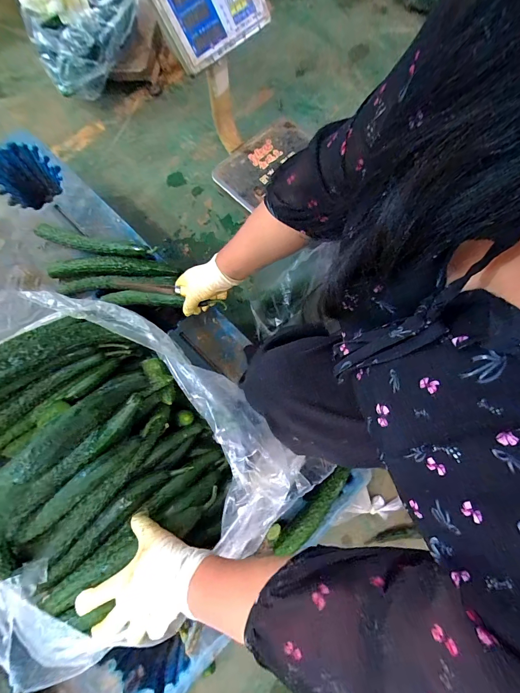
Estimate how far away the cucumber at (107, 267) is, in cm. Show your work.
Edges: (49, 275), (181, 271)
True size ≈ 29.0 cm
Size in pixels = √((181 − 49)² + (275 − 271)²) = 132 px
Focal length ≈ 310 px
Distance = focal length × true size ÷ size in pixels = 310 × 29.0 ÷ 132 = 68.1 cm
